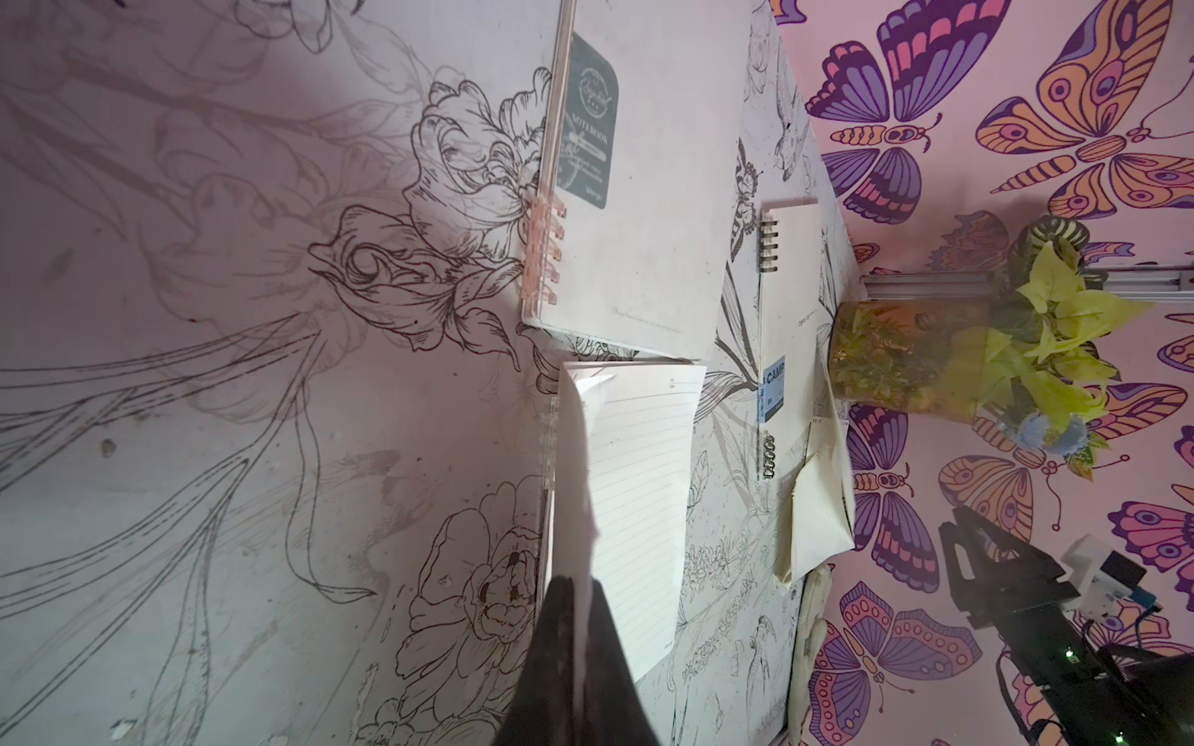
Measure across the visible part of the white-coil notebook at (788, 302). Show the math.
Actual size ≈ 25.9 cm
Edges: (785, 452), (791, 206)
Size in pixels = √((791 - 785)² + (452 - 206)²) = 246 px
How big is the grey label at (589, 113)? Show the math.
Actual size ≈ 7.0 cm
Edges: (580, 197), (596, 52)
Size in pixels = √((596 - 580)² + (197 - 52)²) = 146 px
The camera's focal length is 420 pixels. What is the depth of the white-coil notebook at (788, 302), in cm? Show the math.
Distance from the camera = focal length · actual size / size in pixels = 420 · 25.9 / 246 = 44.2 cm
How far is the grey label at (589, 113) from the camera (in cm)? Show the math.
Distance from the camera = focal length · actual size / size in pixels = 420 · 7.0 / 146 = 20.1 cm
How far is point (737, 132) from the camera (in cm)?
32.1
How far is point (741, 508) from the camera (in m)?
0.414
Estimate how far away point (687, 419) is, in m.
0.303
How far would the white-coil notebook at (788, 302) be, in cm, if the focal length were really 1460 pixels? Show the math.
Distance from the camera = focal length · actual size / size in pixels = 1460 · 25.9 / 246 = 153.7 cm
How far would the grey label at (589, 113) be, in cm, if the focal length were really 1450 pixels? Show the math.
Distance from the camera = focal length · actual size / size in pixels = 1450 · 7.0 / 146 = 69.5 cm
